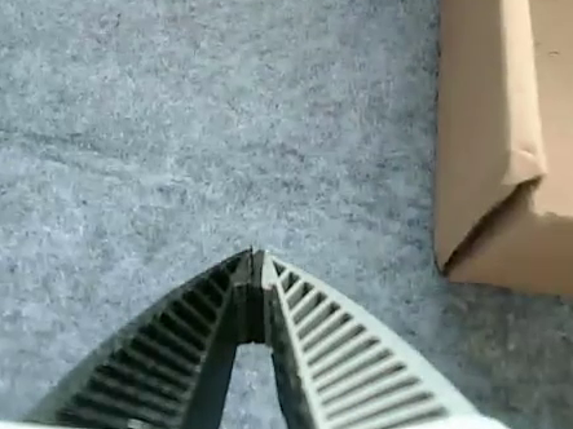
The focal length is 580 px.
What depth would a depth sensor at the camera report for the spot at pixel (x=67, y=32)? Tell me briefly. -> It's 20.2 centimeters away.
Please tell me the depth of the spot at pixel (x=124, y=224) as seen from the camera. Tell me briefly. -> Depth: 17.5 centimeters.
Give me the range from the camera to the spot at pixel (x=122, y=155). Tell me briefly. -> That's 18.3 centimeters.
